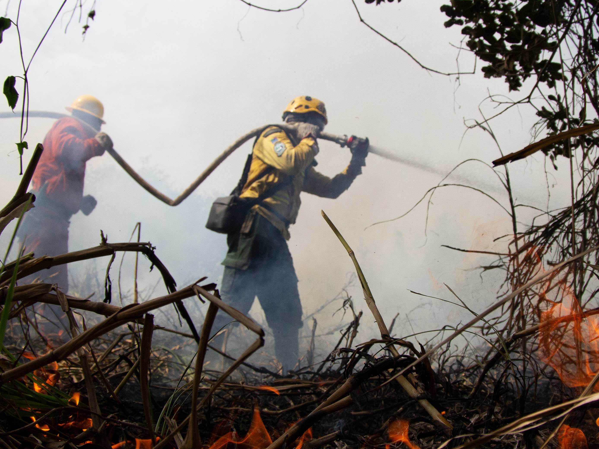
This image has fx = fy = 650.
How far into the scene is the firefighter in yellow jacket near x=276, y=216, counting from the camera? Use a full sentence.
The depth at the firefighter in yellow jacket near x=276, y=216 is 4.11 m.
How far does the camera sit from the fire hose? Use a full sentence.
In this image, the depth of the fire hose is roughly 4.75 m.
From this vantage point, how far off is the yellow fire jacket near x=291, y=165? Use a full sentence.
From where the picture was taken, the yellow fire jacket near x=291, y=165 is about 4.10 m away.
